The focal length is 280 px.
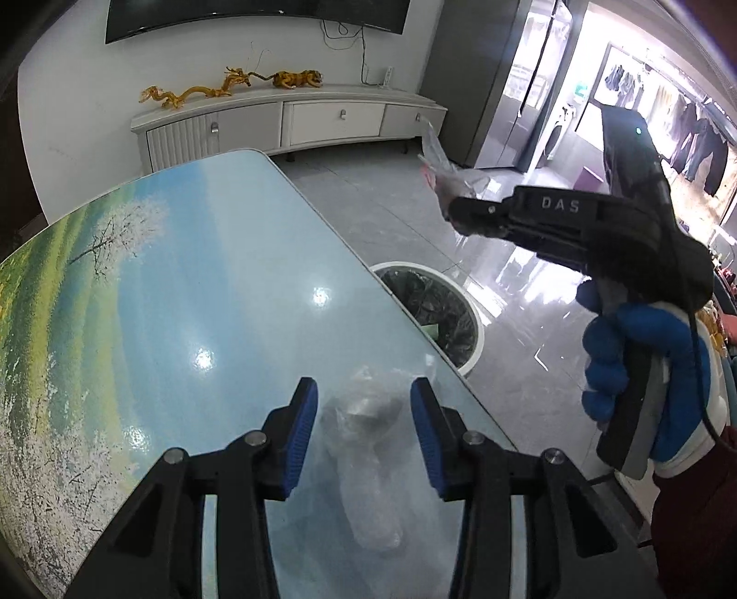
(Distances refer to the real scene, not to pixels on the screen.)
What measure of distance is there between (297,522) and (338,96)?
1.452 meters

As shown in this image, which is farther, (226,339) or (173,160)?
(173,160)

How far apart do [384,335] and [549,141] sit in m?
3.390

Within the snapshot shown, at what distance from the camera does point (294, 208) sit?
243mm

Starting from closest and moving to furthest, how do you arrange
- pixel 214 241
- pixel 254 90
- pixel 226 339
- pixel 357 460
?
pixel 357 460 → pixel 226 339 → pixel 214 241 → pixel 254 90

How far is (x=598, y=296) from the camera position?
123 mm

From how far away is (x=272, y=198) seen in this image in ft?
0.818

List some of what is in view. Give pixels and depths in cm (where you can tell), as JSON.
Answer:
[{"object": "table", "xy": [184, 286], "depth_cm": 17.0}, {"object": "bin", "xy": [475, 318], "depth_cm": 47.1}, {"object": "crumpled clear plastic bag", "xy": [364, 415]}]

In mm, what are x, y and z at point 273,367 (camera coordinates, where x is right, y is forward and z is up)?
(-51, 150, -32)

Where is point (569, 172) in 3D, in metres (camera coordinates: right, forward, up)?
(2.741, 2.716, 1.853)

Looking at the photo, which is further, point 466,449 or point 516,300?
point 516,300

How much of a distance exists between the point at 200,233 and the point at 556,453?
26.6 cm

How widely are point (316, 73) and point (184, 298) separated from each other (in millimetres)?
1414

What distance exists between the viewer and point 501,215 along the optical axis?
0.156m

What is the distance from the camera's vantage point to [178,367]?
135 mm

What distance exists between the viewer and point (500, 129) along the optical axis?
1.483 metres

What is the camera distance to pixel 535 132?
178.1cm

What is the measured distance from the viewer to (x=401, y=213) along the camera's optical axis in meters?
1.136
